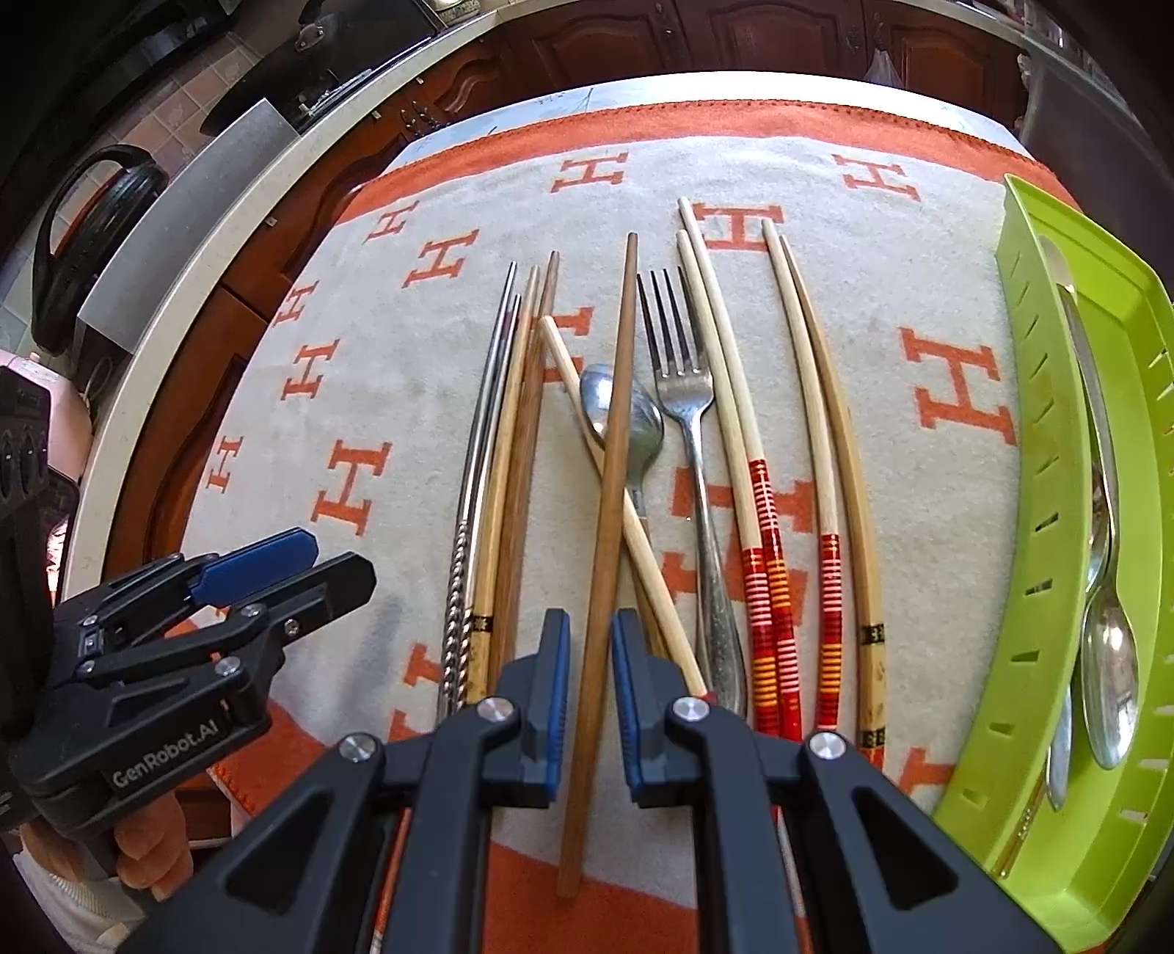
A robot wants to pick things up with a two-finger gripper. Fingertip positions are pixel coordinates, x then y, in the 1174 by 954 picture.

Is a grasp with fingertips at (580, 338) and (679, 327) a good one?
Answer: Yes

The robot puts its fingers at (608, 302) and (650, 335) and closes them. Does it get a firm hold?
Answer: No

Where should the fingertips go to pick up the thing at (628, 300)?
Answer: [[595, 324], [663, 313]]

